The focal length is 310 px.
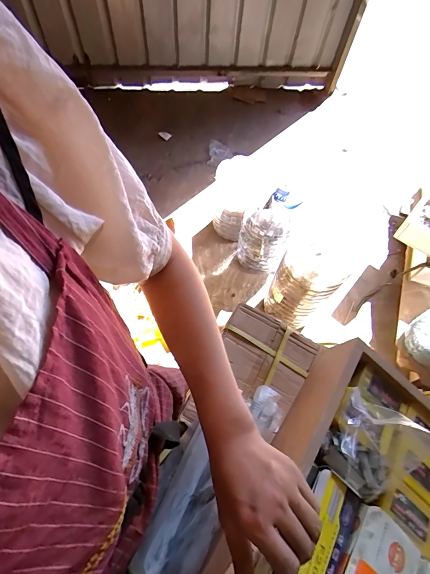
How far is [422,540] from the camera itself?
1.357 ft

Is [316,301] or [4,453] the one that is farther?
[316,301]

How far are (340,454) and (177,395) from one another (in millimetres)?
292

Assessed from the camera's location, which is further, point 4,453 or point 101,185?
point 101,185

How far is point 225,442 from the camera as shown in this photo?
0.321 meters

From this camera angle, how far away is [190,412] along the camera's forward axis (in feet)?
2.099

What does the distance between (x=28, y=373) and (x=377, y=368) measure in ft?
1.697

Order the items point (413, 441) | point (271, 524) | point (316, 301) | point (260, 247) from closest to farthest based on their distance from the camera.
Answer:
point (271, 524) < point (413, 441) < point (316, 301) < point (260, 247)

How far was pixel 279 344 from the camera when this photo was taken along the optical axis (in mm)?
748

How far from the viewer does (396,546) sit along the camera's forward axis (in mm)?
379

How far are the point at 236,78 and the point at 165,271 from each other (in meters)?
2.505

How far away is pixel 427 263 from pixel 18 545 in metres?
1.547

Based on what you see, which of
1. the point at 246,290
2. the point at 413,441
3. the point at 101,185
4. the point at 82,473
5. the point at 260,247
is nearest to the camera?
the point at 82,473

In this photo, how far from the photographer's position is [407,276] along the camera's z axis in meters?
1.420

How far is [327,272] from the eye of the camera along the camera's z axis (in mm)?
955

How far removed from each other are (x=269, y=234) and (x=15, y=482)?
1.192 metres

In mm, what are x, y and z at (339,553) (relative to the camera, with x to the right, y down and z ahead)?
(148, 316, 366)

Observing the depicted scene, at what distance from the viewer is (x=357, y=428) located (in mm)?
446

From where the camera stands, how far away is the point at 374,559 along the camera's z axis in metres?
0.362

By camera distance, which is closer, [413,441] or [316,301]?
[413,441]

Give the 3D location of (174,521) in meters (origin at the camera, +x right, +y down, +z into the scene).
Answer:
(-0.066, 0.385, 0.506)

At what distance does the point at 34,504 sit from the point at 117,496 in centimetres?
8.3

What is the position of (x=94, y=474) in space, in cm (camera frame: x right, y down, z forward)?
(-7.8, 12.2, 20.0)
